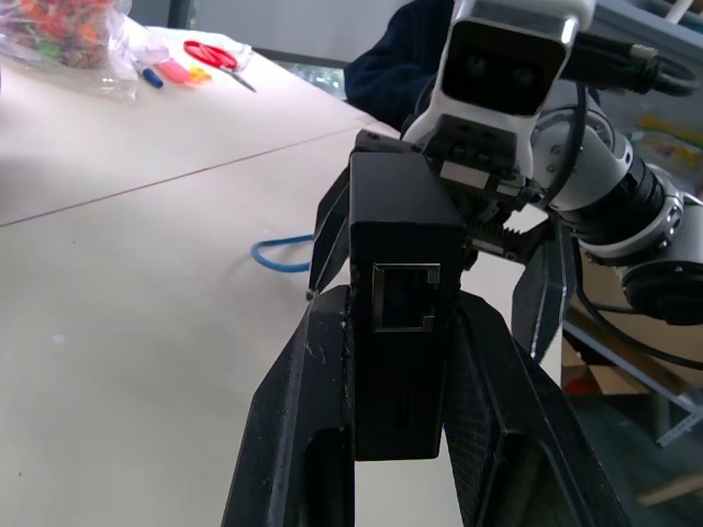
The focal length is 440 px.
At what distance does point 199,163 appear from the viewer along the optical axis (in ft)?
1.266

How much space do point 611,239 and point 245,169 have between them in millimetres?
310

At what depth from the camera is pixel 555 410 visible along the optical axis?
0.062 metres

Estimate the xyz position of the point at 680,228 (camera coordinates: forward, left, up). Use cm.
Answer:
(26.3, -20.1, 2.4)

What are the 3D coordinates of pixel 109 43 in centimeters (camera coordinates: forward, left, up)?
(43.4, 24.9, 22.9)

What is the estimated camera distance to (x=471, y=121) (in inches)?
6.56

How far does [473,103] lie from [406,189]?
0.302ft

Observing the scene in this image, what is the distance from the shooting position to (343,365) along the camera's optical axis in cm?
6.7

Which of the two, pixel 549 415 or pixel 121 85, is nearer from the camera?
pixel 549 415

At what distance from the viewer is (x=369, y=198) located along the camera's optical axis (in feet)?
0.277

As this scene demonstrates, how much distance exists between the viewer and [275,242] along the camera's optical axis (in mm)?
336

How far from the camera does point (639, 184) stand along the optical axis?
24.9cm

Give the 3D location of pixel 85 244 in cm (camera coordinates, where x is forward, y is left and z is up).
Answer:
(26.0, 16.3, 1.4)

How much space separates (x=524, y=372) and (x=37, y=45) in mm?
491

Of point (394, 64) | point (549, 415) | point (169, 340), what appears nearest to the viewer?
point (549, 415)

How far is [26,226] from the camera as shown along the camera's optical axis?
25.2 cm

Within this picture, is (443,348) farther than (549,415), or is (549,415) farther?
(443,348)

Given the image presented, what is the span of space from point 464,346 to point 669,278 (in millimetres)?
256

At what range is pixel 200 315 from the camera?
0.250m

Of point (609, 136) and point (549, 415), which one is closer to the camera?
point (549, 415)

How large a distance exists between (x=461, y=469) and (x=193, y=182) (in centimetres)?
34.0

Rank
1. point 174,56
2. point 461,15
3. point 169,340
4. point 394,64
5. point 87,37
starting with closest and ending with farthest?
point 461,15 < point 169,340 < point 87,37 < point 174,56 < point 394,64
